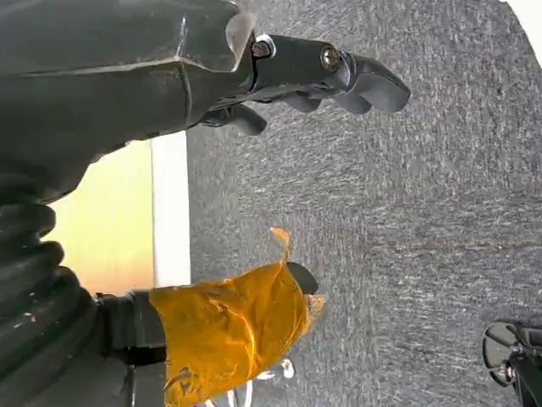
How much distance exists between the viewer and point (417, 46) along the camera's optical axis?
1.946 feet

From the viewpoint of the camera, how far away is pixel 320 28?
77.9 centimetres

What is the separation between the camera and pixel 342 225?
73.4cm

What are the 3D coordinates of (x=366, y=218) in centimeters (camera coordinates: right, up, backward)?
(18.4, -2.9, -68.4)

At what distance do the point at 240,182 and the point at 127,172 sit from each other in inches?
17.54

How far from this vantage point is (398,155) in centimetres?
62.6

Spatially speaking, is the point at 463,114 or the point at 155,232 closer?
the point at 463,114

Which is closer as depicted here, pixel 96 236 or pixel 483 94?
pixel 483 94

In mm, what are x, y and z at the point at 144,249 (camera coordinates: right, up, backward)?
(-418, -155, -1265)

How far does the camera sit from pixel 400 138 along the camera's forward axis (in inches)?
24.45

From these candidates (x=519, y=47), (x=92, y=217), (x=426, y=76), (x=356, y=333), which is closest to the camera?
(x=519, y=47)

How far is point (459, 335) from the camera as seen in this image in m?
0.538

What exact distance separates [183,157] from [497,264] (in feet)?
3.584

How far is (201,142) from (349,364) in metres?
0.818

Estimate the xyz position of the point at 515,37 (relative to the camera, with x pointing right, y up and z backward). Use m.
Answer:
(0.344, 0.234, -0.472)

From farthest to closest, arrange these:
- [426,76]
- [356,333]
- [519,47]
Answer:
[356,333] > [426,76] > [519,47]

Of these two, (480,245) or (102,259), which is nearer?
(480,245)

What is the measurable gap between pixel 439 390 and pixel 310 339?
31.3cm

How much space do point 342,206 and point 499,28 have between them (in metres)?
0.401

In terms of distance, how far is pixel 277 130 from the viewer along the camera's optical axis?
90.5 centimetres

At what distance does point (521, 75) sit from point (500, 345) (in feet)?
1.251

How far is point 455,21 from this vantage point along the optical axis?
540 mm

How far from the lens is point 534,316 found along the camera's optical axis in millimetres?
452
